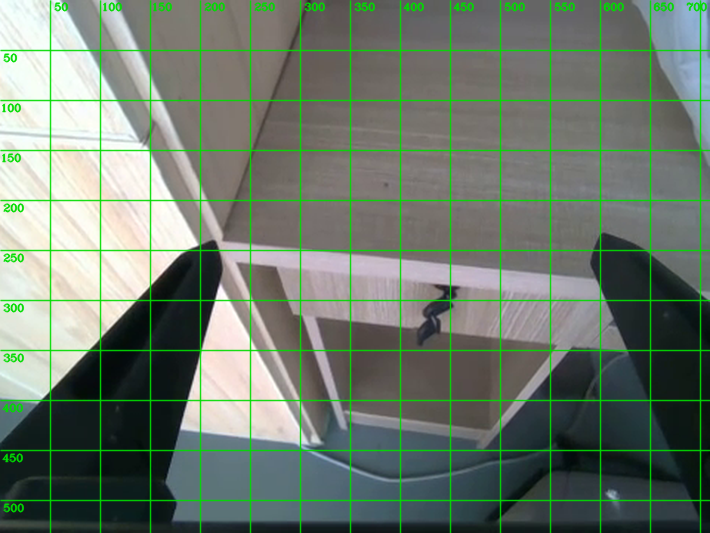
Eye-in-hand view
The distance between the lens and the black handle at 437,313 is 38.1 centimetres.
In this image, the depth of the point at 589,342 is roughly 44.8 centimetres.
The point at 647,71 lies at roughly 45.0 centimetres from the camera.
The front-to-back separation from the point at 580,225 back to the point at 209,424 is 45.5 centimetres.
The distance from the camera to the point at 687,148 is 39.6 centimetres.
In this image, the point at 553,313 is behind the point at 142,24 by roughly 17.1 centimetres.
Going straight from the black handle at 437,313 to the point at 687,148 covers 24.8 centimetres.
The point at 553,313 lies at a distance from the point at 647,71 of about 24.9 centimetres.
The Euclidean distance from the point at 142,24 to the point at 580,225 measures 30.7 centimetres.
